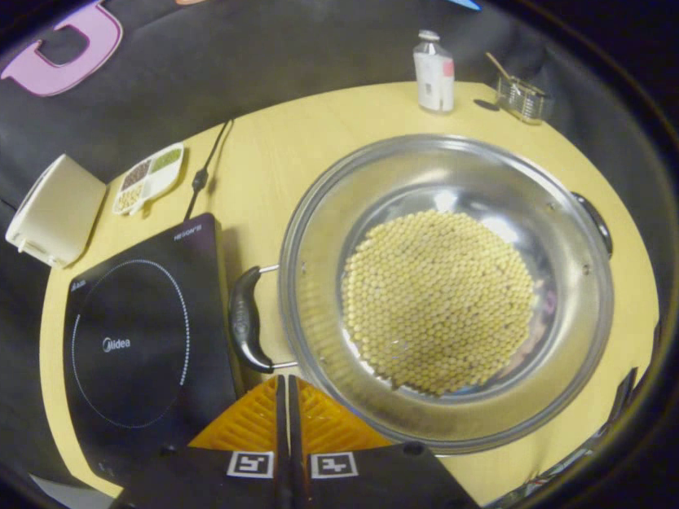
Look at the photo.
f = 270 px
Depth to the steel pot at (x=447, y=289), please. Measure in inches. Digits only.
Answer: 9.0
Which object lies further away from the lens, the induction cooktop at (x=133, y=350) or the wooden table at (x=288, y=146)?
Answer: wooden table
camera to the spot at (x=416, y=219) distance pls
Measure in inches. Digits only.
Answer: 10.5
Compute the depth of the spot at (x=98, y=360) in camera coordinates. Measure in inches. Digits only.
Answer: 6.4
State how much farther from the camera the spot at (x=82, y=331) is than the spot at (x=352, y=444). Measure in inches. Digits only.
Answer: 4.1
